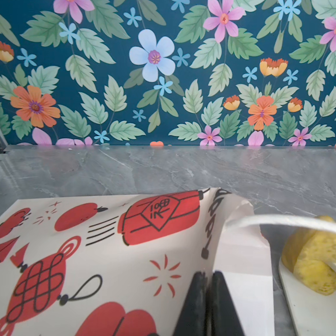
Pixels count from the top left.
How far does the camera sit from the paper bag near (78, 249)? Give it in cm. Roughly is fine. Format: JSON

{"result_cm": 17}

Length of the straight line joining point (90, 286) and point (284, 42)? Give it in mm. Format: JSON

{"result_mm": 481}

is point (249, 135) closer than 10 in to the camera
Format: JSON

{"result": false}

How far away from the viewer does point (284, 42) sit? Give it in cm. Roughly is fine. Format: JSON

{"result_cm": 40}

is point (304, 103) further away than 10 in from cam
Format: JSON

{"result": true}

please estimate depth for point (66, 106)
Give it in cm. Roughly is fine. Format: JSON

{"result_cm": 50}

